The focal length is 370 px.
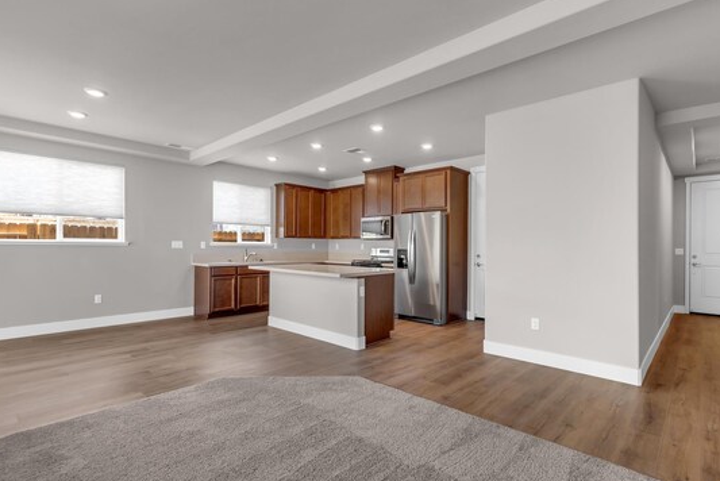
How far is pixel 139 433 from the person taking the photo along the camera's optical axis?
7.70 ft

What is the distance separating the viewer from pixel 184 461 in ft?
6.69

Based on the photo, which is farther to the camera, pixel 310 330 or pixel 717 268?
pixel 717 268

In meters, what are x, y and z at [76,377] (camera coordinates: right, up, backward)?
(-2.56, -1.24, -3.36)

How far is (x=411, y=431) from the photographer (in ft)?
7.80

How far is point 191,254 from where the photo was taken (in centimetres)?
649

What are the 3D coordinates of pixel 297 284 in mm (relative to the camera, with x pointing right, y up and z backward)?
(-858, -613, -5166)

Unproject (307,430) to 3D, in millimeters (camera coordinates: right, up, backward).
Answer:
(-339, -1223, -2385)

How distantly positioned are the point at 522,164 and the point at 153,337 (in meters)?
4.93

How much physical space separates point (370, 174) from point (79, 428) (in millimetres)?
5751

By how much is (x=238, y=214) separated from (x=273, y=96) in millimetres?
3726

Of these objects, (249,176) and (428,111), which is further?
(249,176)

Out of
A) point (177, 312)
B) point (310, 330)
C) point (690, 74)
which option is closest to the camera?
point (690, 74)

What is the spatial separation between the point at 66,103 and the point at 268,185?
378cm

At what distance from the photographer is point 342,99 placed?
3.64 metres

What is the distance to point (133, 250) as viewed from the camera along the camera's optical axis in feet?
19.0

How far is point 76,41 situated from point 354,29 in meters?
2.11

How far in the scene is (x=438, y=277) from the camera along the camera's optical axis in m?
5.79

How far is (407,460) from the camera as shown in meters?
2.06

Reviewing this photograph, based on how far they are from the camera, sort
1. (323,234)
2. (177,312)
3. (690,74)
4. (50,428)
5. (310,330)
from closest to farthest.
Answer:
(50,428) → (690,74) → (310,330) → (177,312) → (323,234)

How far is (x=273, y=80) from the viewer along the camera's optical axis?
3.52 meters

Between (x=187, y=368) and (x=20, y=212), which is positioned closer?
(x=187, y=368)

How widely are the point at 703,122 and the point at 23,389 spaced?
22.8 ft
